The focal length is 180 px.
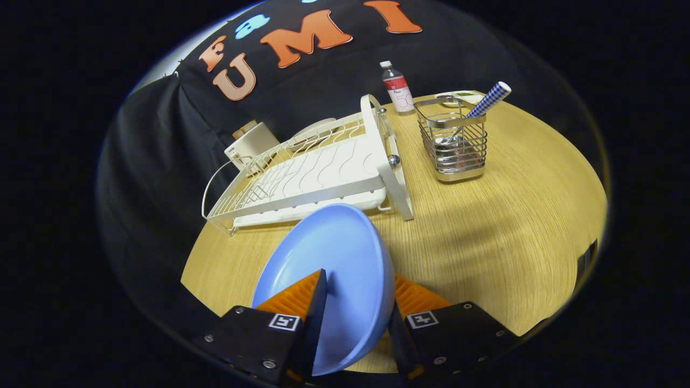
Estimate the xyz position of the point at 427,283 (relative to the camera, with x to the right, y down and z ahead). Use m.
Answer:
(0.070, 0.085, 0.131)

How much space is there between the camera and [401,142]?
0.317 meters

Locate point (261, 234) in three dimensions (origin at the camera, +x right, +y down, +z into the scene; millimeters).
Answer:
(-162, 70, 288)

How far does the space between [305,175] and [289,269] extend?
0.230m

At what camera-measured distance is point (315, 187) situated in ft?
1.024

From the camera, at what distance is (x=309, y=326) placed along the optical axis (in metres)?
0.068

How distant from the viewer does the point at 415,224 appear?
183 millimetres

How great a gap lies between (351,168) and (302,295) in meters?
0.249

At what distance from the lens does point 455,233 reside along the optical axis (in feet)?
0.502

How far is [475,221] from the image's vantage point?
0.150m

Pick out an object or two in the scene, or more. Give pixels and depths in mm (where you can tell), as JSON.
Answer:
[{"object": "wooden table", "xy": [501, 236]}, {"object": "white wire dish rack", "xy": [318, 170]}, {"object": "metal wire basket", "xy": [455, 145]}, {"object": "small bottle", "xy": [397, 89], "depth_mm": 335}, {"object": "spoon", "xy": [482, 108], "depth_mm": 104}, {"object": "light blue plate", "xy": [339, 258]}]

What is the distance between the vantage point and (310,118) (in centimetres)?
70.6

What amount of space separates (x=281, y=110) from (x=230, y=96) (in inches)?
13.52

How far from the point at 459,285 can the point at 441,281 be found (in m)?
0.019

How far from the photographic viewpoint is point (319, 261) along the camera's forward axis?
0.545 ft

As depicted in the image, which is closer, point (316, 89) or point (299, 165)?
point (299, 165)

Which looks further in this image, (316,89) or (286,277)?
(316,89)

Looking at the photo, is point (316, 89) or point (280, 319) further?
point (316, 89)
